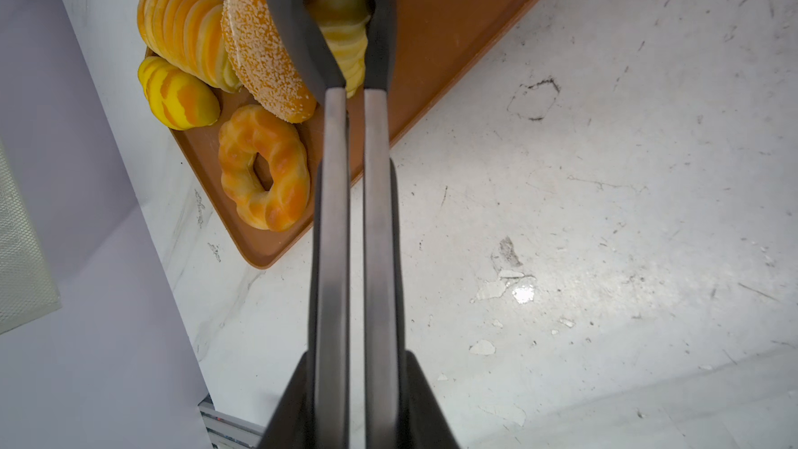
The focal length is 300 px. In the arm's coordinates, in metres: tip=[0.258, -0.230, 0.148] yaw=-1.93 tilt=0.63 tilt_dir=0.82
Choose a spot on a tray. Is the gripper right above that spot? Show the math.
Tray: at (449, 2)
Spot straight below the gripper: (467, 238)
Error right in the image ≈ -0.019 m
Error up in the image ≈ 0.132 m
Image right, in the arm's axes = (cos(yaw), sin(yaw)) = (cos(-1.93), sin(-1.93)) = (-0.352, -0.936)
Image up, in the arm's axes = (-sin(yaw), cos(yaw)) = (0.936, -0.352)
Move = error right × image right + error up × image up = -0.019 × (-0.352, -0.936) + 0.132 × (0.936, -0.352) = (0.130, -0.029) m
Target = tip + move = (0.258, -0.230) + (0.130, -0.029) = (0.388, -0.259) m
Distance to move = √(0.130² + (-0.029)²) = 0.133 m
Lined up (within 0.02 m)? 0.133 ≥ 0.02, so no
